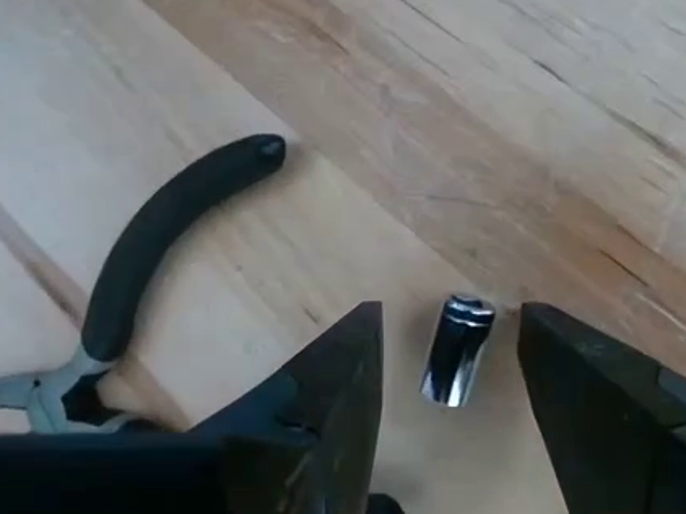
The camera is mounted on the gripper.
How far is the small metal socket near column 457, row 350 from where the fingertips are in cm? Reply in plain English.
Distance from the fingertips to the small metal socket near column 457, row 350: 0.6 cm.

